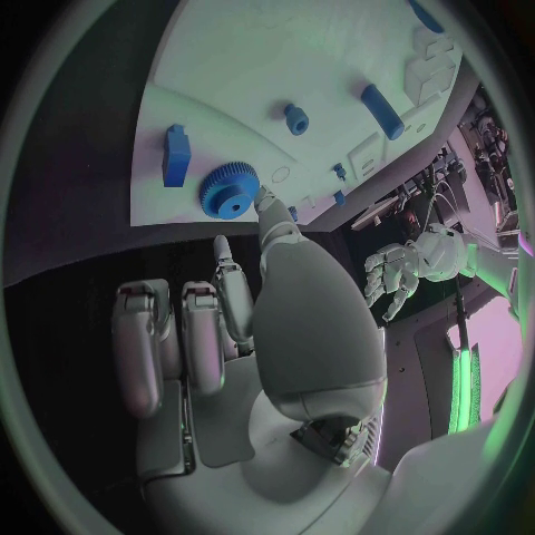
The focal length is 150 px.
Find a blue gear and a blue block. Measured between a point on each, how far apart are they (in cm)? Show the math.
Blue gear: at (229, 190), depth ~ 12.3 cm
Blue block: at (175, 154), depth ~ 6.0 cm
Offset across the image ~ 1.7 cm
Depth offset = 12.3 - 6.0 = 6.3 cm
Total distance = sqrt(offset across the image**2 + depth offset**2) = sqrt(1.7**2 + 6.3**2) = 6.5 cm
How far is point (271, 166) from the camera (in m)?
0.144
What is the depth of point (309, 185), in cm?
21.2
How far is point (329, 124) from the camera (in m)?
0.101
